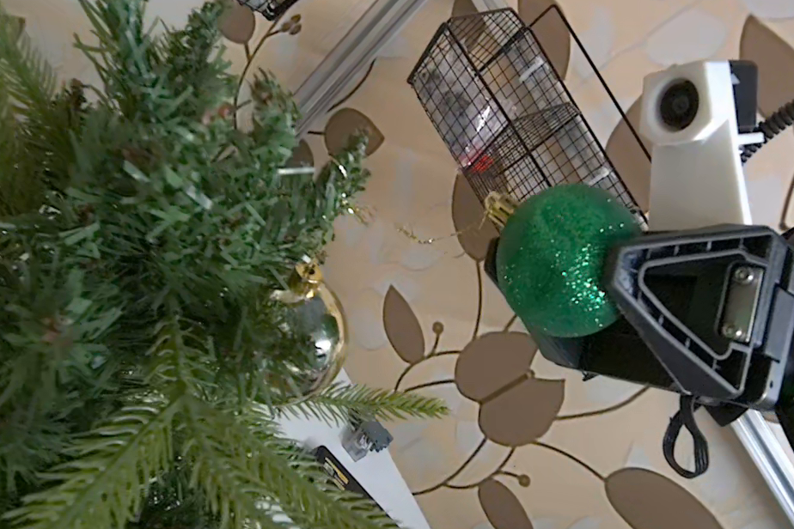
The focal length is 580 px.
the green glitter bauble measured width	0.043 meters
